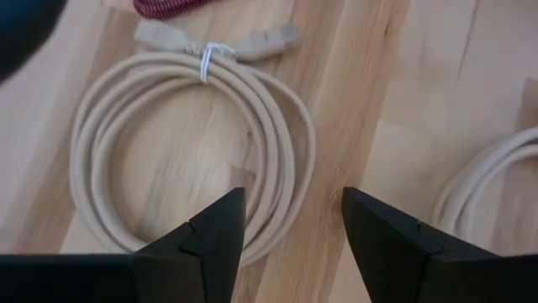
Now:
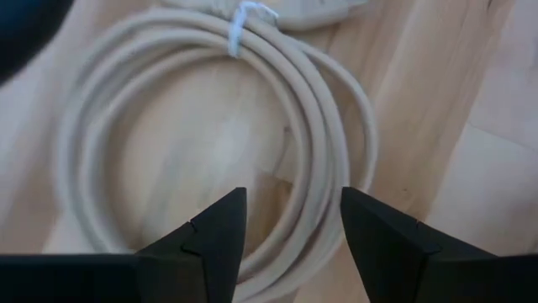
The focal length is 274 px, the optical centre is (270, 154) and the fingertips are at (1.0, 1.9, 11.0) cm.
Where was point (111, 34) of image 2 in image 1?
[110, 74]
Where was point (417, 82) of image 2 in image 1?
[341, 93]
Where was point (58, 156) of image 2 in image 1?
[73, 168]
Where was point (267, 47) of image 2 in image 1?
[230, 75]
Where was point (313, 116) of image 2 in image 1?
[267, 125]
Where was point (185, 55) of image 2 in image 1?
[168, 84]
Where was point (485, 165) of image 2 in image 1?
[396, 149]
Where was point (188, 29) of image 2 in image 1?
[169, 66]
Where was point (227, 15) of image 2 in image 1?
[198, 53]
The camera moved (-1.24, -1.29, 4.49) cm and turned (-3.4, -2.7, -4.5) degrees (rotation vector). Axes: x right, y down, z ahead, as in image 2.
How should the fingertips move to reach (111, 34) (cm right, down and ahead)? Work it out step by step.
Match in image 1: (110, 74)
Lens distortion: small
Corrected for the turn = (110, 74) rotated by (3.4, 2.7, 4.5) degrees = (131, 46)
Parallax in x = 131 - 111 = 20 px
Pixels from centre = 131 - 270 = -139 px
Depth = (focal length · move right - pixels from centre · move ahead) / parallax = (274 · (-1.24) - (-139) · 4.49) / 20 = (-339.76 - (-624.11)) / 20 = 284.35 / 20 = 14.2 cm
Right of the camera ≈ -8.4 cm
Down from the camera ≈ -6.3 cm
Offset = (right, down, depth) - fingertips = (-8.4, -6.3, 14.2) - (1.0, 1.9, 11.0) = (-9.4, -8.2, 3.2) cm
Is that point where the fingertips would close? no
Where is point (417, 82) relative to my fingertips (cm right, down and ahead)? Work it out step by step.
Match in image 1: (341, 93)
Lens distortion: small
Corrected for the turn = (341, 93) rotated by (3.4, 2.7, 4.5) degrees = (361, 81)
Parallax in x = 361 - 417 = -56 px
Pixels from centre = 361 - 270 = 91 px
Depth = (focal length · move right - pixels from centre · move ahead) / parallax = (274 · (-1.24) - 91 · 4.49) / (-56) = (-339.76 - 408.59) / (-56) = -748.35 / (-56) = 13.4 cm
Right of the camera = (x - centre x) · depth / focal length = (417 - 270) · 13.4 / 274 = 7.2 cm
Down from the camera = (y - centre y) · depth / focal length = (82 - 154) · 13.4 / 274 = -3.5 cm
Offset = (right, down, depth) - fingertips = (7.2, -3.5, 13.4) - (1.0, 1.9, 11.0) = (6.2, -5.4, 2.4) cm
Is that point where the fingertips would close? no
